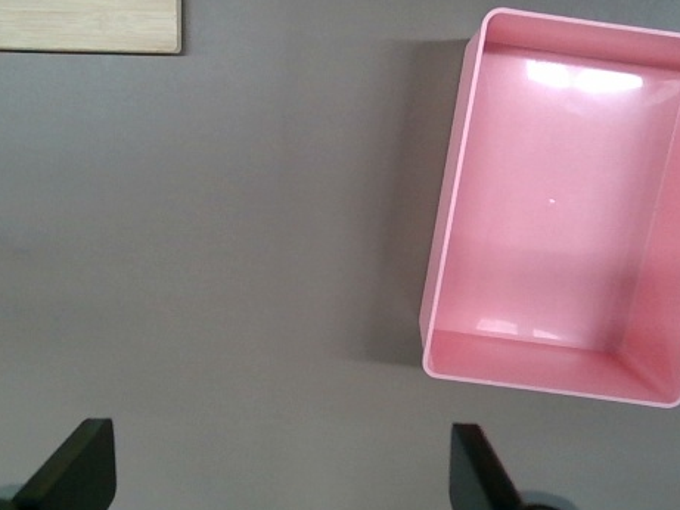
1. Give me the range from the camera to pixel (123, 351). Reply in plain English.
Roughly 0.626 meters from the viewpoint.
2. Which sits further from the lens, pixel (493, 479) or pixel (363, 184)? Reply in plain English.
That's pixel (363, 184).
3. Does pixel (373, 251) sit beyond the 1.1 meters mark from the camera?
No.
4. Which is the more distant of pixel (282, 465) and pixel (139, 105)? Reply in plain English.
I think pixel (282, 465).
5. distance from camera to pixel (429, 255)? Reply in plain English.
Maybe 0.600 meters.
